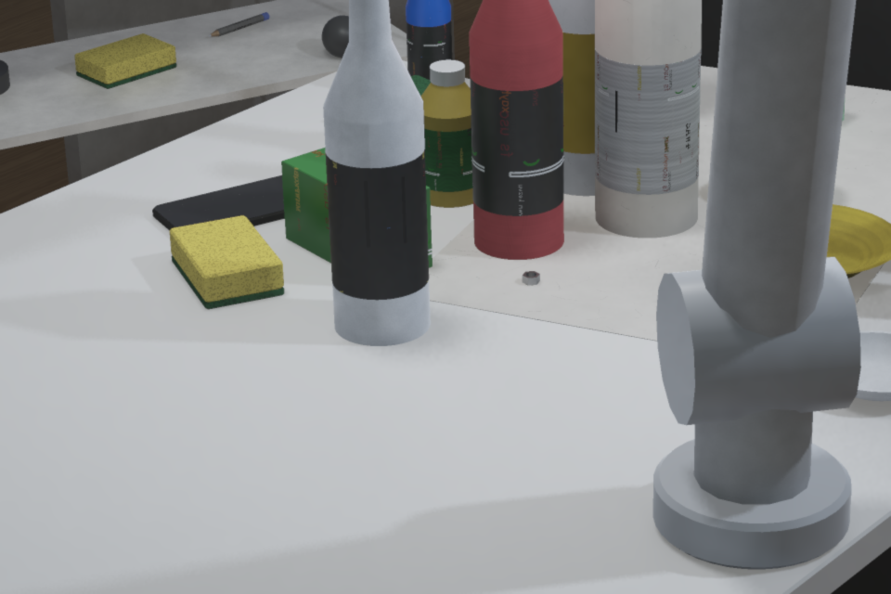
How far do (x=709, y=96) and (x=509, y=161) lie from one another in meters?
0.420

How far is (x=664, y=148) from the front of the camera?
2.074 meters

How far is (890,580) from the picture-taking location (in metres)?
2.779

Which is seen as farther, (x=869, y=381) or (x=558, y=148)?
(x=558, y=148)

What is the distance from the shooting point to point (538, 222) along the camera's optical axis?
2.065 metres

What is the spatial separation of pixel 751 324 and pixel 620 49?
514mm

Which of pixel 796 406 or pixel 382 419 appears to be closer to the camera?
pixel 796 406

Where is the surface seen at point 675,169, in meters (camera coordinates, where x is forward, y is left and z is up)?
(2.086, -0.191, 0.106)

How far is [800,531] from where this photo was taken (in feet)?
5.337

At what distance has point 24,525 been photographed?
1.714 metres

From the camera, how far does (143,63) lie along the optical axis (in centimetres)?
331.0

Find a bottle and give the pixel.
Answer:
[448, 135]

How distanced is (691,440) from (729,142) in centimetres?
28.2

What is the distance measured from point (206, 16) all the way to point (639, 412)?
5.999 feet

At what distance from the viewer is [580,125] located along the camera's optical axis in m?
2.162

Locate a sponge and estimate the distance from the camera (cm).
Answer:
(226, 262), 201.8 cm

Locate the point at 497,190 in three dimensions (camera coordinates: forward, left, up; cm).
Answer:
(205.4, -4.2, 8.7)

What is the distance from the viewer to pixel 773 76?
4.834ft

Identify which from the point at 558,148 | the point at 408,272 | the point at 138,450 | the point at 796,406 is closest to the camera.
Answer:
the point at 796,406
